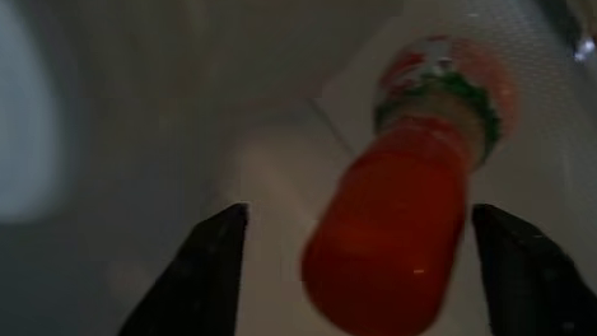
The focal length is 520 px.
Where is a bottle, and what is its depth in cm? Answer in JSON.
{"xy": [379, 251], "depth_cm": 8.8}
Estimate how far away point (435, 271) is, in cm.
8.9
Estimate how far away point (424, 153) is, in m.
0.109
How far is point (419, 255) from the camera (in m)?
0.088
